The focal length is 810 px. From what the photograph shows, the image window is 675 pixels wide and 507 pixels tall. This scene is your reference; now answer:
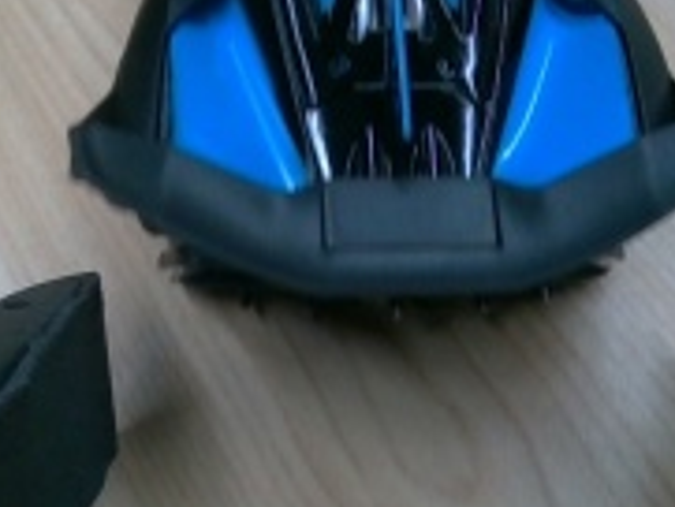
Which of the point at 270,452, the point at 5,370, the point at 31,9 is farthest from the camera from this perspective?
the point at 31,9

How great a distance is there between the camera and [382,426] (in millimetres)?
102

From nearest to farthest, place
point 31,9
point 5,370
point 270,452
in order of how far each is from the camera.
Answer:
point 5,370, point 270,452, point 31,9

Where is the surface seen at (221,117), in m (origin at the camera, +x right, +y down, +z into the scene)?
(-0.011, -0.013, 0.076)

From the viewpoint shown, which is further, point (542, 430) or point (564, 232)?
point (542, 430)

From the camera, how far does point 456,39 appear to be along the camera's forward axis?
7.9cm

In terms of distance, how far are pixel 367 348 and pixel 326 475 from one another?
0.017 metres

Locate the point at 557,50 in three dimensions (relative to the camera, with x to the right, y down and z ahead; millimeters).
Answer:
(22, -20, 79)

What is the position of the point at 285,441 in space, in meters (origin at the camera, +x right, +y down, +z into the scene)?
(-0.006, 0.023, 0.101)

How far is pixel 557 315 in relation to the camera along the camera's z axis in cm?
10.9

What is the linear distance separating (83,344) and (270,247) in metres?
0.025

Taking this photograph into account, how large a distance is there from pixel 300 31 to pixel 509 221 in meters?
0.028

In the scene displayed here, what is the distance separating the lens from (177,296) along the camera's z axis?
111 millimetres

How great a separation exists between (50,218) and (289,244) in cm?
6.1

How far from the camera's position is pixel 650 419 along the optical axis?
0.332 ft

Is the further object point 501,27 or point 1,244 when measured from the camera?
point 1,244

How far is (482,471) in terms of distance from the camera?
99 millimetres

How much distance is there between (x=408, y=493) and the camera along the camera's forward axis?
9.7 cm

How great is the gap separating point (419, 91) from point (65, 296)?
0.134ft

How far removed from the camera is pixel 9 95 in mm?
130

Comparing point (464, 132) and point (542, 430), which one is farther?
point (542, 430)

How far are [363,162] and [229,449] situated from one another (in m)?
0.045

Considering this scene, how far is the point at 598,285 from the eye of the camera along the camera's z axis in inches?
4.35
